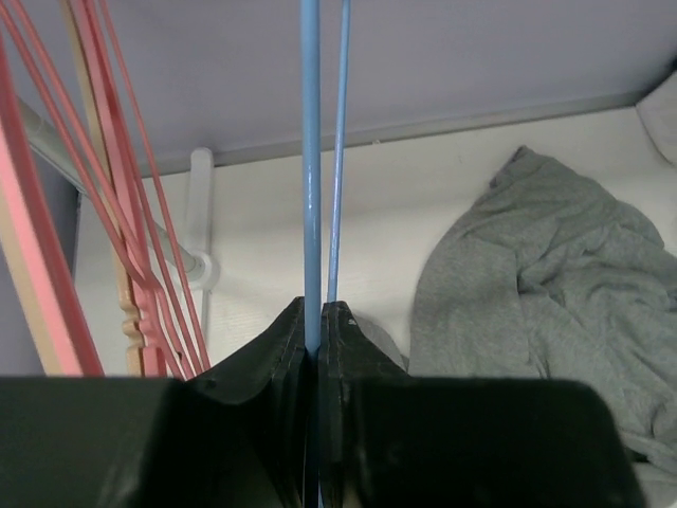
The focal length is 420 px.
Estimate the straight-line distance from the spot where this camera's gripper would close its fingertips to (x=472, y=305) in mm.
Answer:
406

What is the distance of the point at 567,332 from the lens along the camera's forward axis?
46.5 cm

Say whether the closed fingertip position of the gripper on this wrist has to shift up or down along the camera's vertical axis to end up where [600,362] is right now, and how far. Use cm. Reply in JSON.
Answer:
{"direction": "down", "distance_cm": 9.6}

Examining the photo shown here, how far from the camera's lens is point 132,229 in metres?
0.24

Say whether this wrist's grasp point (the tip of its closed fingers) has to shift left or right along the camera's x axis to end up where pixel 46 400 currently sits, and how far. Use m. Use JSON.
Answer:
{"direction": "left", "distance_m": 0.017}

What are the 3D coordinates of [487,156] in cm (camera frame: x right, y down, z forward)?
(22.2, -15.1, 59.8)

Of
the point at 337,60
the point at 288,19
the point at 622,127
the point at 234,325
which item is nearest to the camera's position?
the point at 288,19

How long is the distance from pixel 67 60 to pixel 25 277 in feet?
1.42

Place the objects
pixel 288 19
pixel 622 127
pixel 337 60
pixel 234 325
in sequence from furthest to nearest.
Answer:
pixel 622 127, pixel 234 325, pixel 337 60, pixel 288 19

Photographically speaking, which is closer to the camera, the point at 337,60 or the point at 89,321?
the point at 337,60

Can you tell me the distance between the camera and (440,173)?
594mm

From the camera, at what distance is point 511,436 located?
3.1cm

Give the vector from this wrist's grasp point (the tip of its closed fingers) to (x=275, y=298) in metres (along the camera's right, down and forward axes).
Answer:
(-0.073, 0.034, 0.403)

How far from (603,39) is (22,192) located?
2.138ft

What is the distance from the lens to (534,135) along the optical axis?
23.74 inches

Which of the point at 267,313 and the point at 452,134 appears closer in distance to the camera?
the point at 267,313

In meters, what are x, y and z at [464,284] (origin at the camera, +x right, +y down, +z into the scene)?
(0.166, 0.030, 0.526)

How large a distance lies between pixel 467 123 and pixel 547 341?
341mm

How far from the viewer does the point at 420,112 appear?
2.032 feet

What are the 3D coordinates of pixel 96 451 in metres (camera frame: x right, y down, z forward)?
(-0.018, 0.014, 0.030)

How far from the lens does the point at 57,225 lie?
607mm

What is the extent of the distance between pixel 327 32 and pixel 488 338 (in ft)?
1.31

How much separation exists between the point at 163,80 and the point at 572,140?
0.57 metres

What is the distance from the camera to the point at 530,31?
0.50m

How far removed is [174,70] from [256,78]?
98mm

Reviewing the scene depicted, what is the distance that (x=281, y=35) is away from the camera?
0.47 metres

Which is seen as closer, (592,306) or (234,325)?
(592,306)
